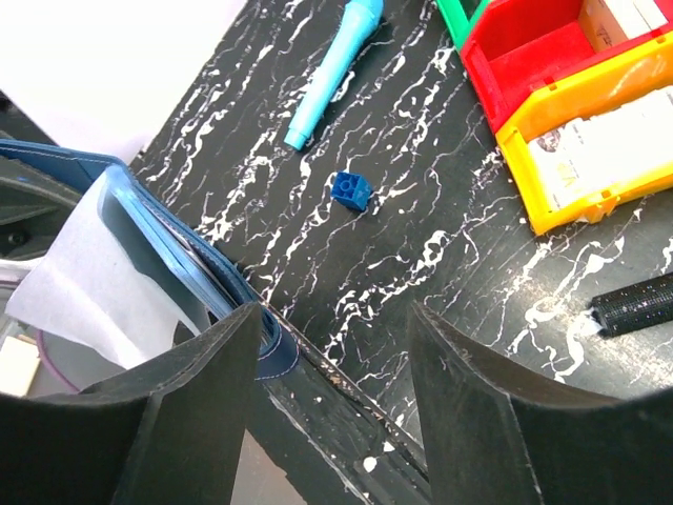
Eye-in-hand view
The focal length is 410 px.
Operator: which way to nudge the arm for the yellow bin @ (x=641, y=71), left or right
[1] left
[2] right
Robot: 2
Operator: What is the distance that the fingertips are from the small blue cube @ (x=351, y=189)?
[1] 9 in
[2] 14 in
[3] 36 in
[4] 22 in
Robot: 2
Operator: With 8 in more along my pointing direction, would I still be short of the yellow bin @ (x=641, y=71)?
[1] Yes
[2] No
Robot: 1
